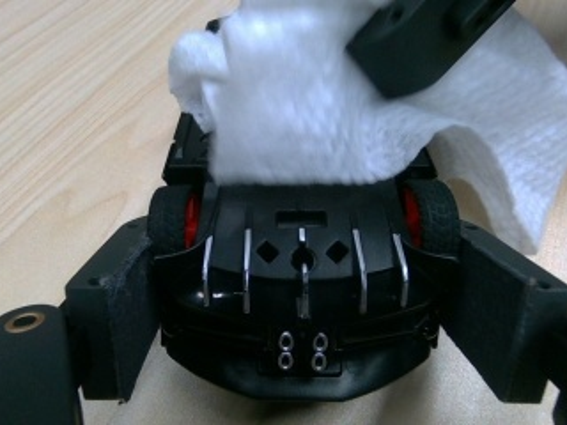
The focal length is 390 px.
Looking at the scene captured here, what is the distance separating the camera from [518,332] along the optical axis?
0.07 metres

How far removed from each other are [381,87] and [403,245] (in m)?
0.04

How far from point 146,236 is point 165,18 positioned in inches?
6.76

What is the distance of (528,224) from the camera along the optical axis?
0.10 meters

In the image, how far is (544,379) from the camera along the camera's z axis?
0.220ft

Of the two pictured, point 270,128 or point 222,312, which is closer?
point 222,312

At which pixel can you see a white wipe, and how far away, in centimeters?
(312,115), 9.1 centimeters

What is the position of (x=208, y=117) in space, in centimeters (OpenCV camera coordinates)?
(-1.8, -2.2, 8.8)

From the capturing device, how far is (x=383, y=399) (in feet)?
0.34

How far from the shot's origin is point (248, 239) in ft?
0.24

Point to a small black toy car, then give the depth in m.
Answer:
[298, 266], 0.072 m

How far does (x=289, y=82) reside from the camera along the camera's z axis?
0.09 metres

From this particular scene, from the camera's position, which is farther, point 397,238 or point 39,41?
point 39,41

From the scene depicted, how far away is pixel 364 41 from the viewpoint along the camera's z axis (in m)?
0.09

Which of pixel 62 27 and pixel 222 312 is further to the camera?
pixel 62 27

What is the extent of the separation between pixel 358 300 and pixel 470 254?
24mm

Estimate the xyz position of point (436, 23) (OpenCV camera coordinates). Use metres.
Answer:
(0.033, -0.040, 0.084)

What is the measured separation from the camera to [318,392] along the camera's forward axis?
0.250 ft

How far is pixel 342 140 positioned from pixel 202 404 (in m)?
0.08
